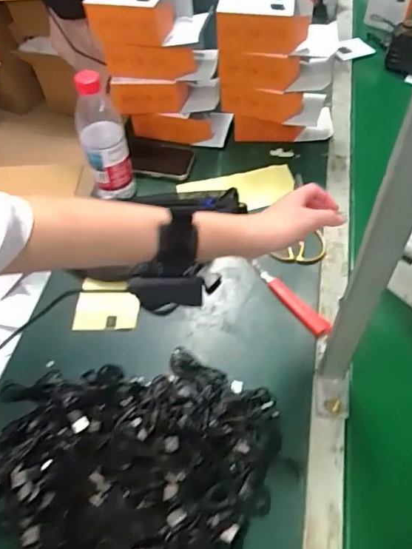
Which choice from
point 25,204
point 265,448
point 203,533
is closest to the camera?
point 25,204

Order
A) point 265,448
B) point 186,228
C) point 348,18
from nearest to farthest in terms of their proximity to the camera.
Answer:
point 186,228, point 265,448, point 348,18

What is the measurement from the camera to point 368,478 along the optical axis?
0.738 meters

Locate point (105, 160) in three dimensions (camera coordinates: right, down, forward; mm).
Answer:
(-149, -174, 685)

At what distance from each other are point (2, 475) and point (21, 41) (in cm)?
176.5

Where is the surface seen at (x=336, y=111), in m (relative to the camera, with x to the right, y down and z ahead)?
(0.261, -0.326, 0.860)

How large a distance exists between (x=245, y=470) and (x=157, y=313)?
0.235 meters

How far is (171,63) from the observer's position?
2.318 ft

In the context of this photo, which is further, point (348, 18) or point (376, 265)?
point (348, 18)

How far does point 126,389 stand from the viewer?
1.913 feet

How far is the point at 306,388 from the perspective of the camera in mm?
585

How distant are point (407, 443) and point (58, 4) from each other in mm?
1030

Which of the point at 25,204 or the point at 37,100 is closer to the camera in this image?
the point at 25,204

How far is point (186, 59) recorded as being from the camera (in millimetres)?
698

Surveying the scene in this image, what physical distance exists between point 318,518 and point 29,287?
0.638 metres

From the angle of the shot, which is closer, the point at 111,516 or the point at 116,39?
the point at 111,516

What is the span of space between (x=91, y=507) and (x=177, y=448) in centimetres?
9.7

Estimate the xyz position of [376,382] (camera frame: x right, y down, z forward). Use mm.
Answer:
(279, 173, 752)

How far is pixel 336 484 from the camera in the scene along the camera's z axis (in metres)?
0.532

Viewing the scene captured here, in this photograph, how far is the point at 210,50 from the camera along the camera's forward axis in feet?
2.562

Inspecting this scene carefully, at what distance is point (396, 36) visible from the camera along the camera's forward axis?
35.62 inches

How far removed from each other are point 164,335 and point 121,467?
0.583ft

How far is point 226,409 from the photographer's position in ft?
1.851
